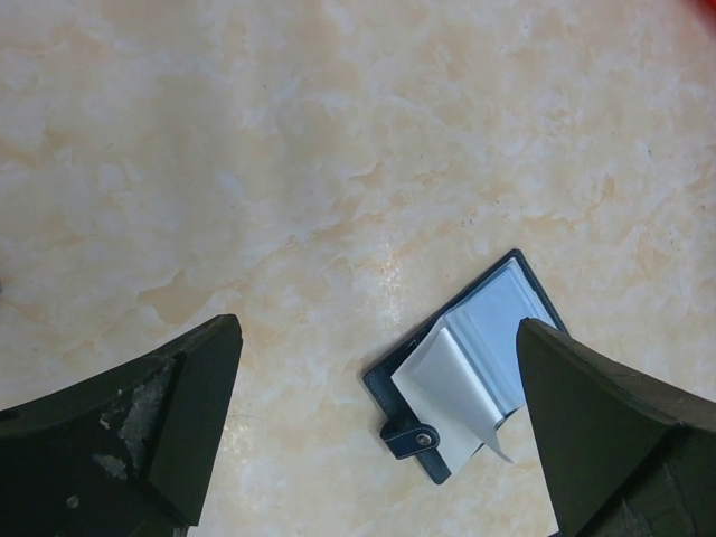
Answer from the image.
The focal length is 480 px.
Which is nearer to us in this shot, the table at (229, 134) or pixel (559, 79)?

the table at (229, 134)

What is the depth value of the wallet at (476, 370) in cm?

approximately 34.6 cm

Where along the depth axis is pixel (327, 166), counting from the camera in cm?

approximately 32.3 cm

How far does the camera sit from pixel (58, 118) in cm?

approximately 27.5 cm

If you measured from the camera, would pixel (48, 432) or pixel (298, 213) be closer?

pixel (48, 432)

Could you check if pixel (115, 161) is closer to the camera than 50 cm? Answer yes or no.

yes

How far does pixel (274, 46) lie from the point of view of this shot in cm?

approximately 31.1 cm

